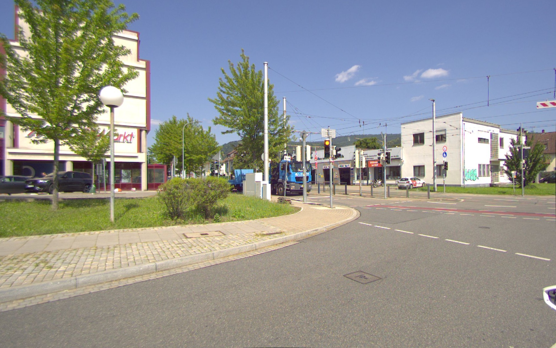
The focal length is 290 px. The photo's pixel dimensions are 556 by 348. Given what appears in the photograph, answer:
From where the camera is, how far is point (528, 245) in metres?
6.20

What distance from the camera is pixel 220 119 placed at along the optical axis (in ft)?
75.2

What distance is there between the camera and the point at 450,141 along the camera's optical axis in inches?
1389

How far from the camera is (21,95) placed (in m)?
8.16

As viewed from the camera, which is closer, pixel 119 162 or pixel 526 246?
pixel 526 246

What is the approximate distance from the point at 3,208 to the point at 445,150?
4011 cm

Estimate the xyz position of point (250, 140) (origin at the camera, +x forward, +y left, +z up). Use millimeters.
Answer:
(24366, 2553, 2942)

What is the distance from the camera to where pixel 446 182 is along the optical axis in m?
35.7

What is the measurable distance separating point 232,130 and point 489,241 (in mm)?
20139

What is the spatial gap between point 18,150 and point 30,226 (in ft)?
102

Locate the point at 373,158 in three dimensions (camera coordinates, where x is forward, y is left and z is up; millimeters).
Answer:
(45145, -14759, 2734)

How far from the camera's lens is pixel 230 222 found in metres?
7.87

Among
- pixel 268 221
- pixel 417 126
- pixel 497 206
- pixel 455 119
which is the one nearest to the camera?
pixel 268 221

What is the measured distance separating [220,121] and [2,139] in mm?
24217

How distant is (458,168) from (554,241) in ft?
104

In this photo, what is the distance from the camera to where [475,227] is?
28.0 feet

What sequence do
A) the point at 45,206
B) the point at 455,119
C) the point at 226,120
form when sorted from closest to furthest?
the point at 45,206, the point at 226,120, the point at 455,119

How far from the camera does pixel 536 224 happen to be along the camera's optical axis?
9.04 meters

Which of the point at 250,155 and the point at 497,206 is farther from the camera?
the point at 250,155

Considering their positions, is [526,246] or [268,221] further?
[268,221]

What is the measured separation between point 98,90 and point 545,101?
1563 cm

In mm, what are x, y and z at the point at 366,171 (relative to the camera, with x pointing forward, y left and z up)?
(50702, -15407, 815)

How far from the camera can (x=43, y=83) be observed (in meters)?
8.17
